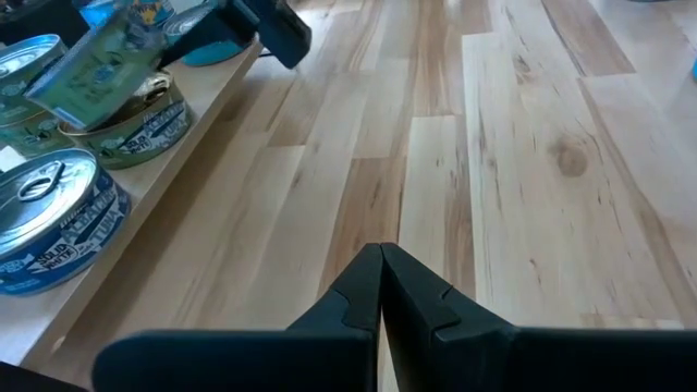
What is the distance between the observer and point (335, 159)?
0.28 meters

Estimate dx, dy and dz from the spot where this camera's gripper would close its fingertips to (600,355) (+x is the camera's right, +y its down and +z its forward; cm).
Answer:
(1.5, -0.3, -7.4)

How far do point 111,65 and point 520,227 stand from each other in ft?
0.87

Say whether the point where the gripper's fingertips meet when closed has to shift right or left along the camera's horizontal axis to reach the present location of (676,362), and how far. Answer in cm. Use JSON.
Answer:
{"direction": "right", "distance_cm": 2.3}

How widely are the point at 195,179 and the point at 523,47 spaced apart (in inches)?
12.90

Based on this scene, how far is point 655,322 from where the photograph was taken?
0.16m

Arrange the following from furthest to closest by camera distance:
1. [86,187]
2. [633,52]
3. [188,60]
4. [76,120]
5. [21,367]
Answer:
[188,60] > [633,52] > [76,120] > [86,187] > [21,367]

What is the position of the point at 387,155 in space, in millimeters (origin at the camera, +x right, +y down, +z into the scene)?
(28, -34, 272)

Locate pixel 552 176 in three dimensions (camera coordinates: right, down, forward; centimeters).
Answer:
(13.0, -1.4, 22.5)

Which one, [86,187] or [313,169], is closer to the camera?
[86,187]

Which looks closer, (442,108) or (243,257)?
(243,257)

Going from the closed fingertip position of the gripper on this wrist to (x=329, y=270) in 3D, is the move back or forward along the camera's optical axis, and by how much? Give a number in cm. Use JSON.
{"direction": "forward", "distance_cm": 10.4}

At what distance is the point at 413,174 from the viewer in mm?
253

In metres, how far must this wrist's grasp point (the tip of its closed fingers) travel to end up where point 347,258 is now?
0.11

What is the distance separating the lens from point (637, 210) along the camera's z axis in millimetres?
197

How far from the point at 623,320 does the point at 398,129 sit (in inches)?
7.62

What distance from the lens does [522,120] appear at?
26.7 centimetres

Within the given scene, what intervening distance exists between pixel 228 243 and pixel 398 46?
283 mm

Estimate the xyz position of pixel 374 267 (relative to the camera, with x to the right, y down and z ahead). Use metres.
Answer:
(0.006, 0.016, 0.086)

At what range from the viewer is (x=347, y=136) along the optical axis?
0.979 ft

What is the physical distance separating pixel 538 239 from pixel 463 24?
0.29 meters

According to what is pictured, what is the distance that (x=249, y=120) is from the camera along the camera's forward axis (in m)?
0.35

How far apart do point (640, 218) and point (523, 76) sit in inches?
6.35

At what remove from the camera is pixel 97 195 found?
19.5 centimetres

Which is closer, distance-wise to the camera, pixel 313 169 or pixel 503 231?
pixel 503 231

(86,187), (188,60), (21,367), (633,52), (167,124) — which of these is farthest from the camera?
(188,60)

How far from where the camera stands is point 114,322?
219 mm
